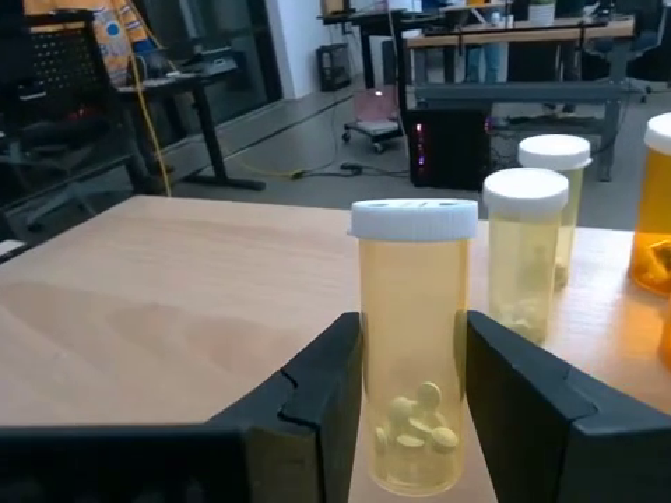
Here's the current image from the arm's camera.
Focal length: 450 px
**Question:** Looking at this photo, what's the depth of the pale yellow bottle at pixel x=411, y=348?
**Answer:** 95 mm.

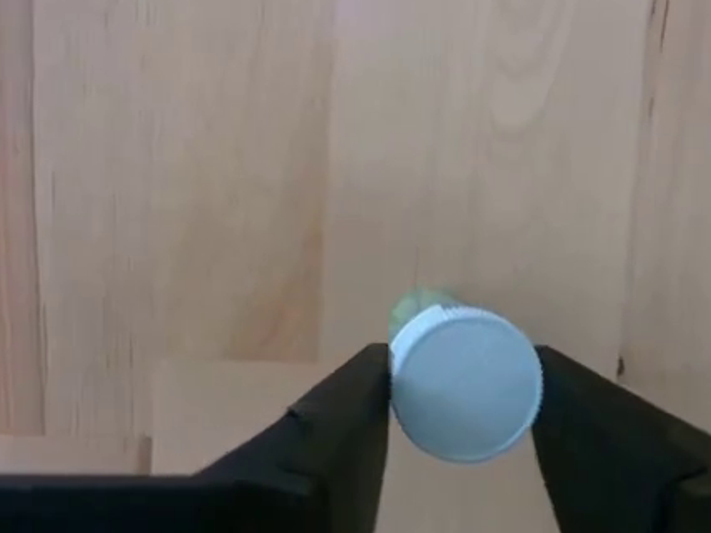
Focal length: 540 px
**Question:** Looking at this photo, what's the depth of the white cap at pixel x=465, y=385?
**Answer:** 88 mm.

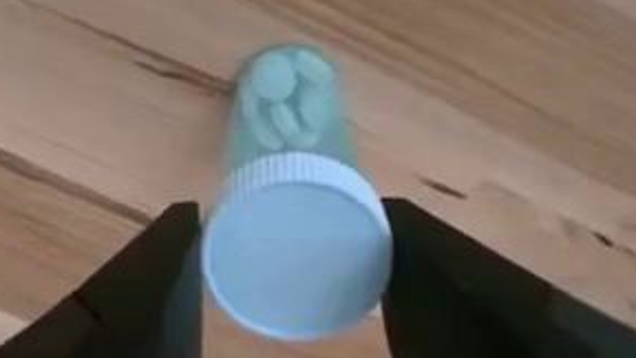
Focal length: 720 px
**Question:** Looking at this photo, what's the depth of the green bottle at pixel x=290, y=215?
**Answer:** 96 mm.

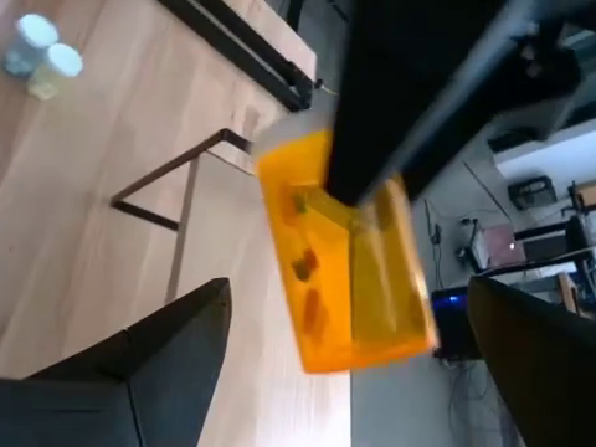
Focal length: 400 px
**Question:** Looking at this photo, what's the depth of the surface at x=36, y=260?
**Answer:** 349 mm.

